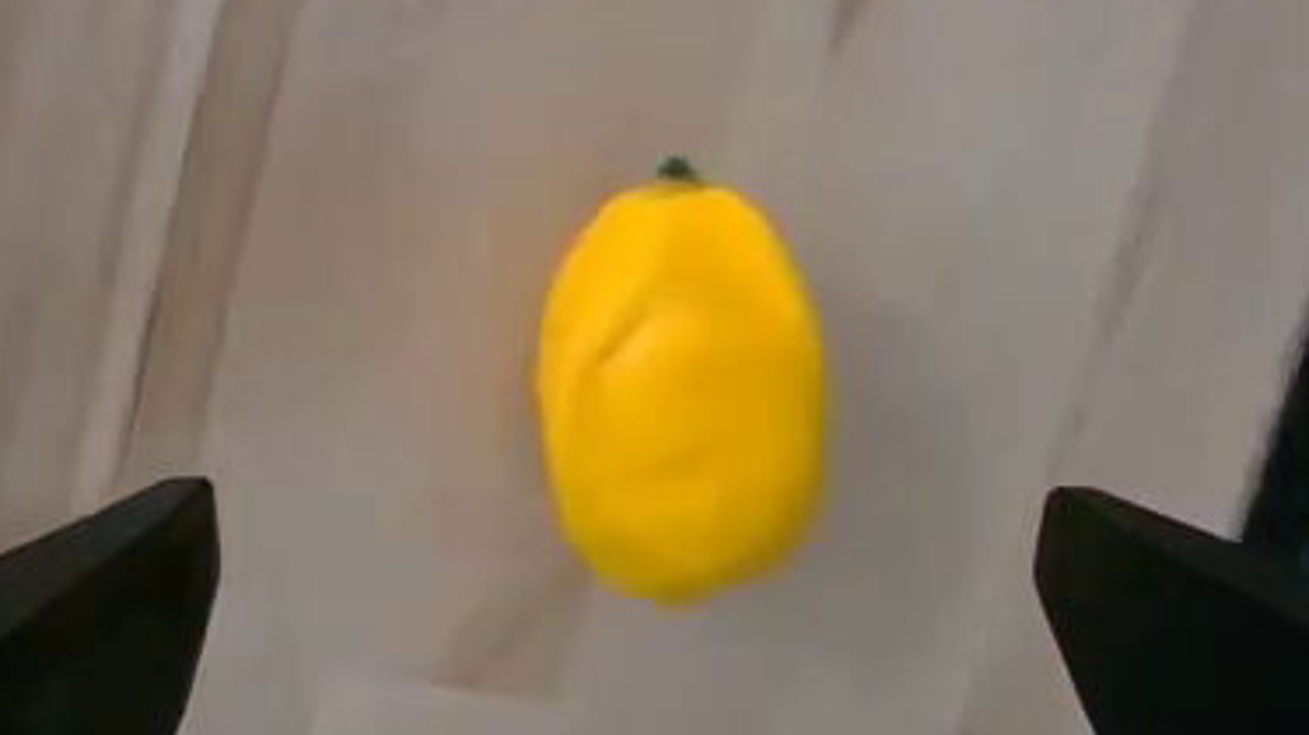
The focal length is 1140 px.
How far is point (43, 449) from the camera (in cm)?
18.7
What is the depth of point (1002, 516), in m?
0.231
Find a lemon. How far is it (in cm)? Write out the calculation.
Pixel: (680, 390)
Opposite edges: (533, 381), (827, 381)
Apparent span = 827 − 533 = 294 px
Real span ≈ 4.5 cm
Depth = focal length × real span / apparent span = 1140 × 4.5 / 294 = 17.4 cm
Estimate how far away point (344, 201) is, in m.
0.191
